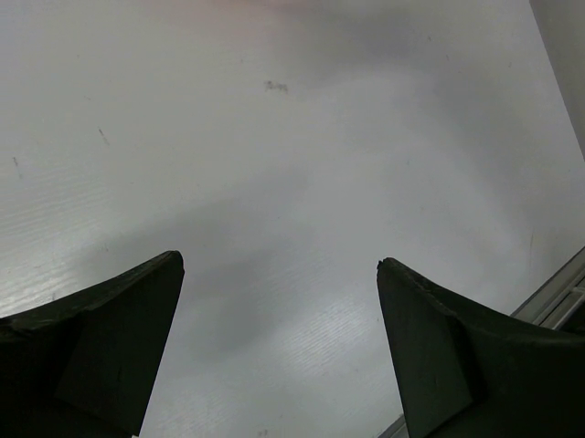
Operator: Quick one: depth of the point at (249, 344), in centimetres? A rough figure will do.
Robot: Approx. 33 cm.
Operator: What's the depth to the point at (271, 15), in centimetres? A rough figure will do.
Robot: Approx. 38 cm.
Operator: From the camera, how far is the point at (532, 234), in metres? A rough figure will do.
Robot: Approx. 0.54 m.
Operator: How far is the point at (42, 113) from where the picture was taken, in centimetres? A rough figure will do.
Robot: Approx. 28 cm.
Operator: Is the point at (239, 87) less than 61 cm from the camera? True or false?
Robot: True.
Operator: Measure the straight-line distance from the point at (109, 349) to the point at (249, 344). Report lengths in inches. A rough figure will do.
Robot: Approx. 10 in.
